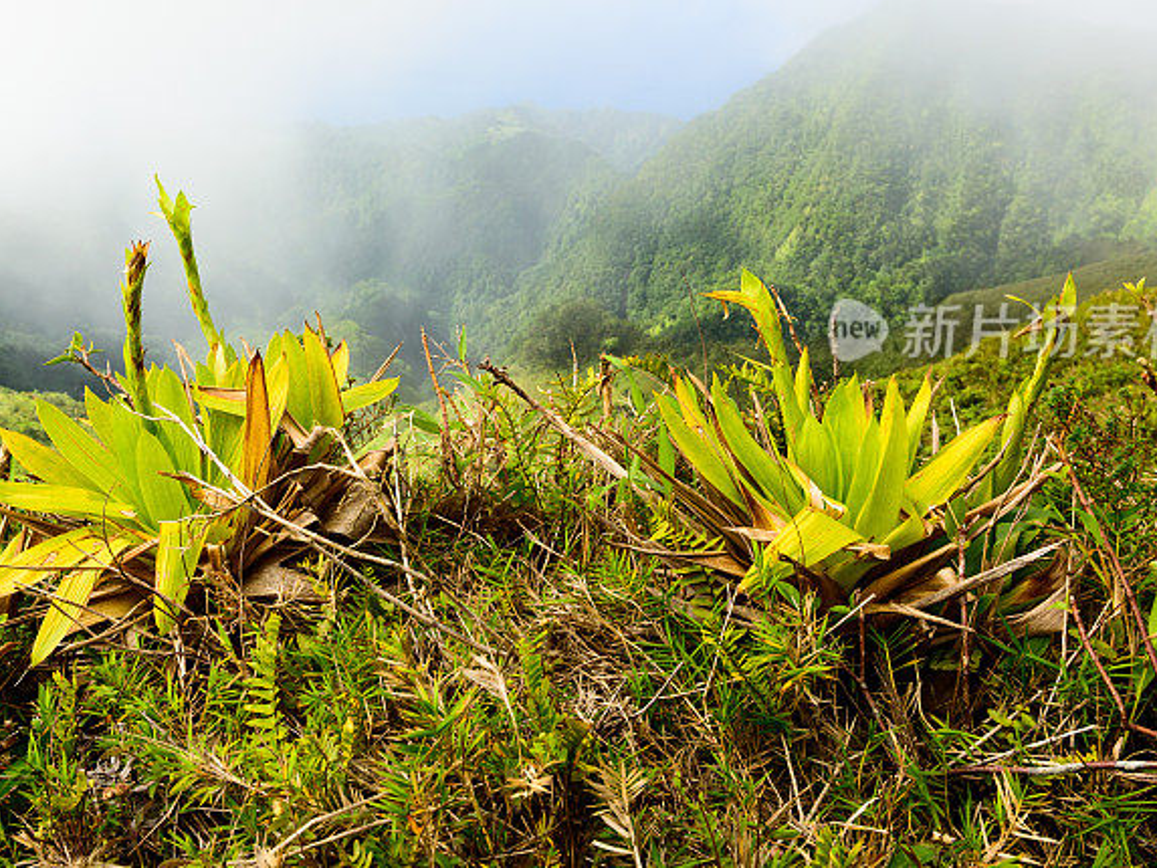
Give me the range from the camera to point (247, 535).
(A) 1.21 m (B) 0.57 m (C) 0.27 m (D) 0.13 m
A
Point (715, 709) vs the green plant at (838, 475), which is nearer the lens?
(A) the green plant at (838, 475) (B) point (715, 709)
B
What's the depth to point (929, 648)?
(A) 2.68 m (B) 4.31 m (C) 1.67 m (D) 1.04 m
D
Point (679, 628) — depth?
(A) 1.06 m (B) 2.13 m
A
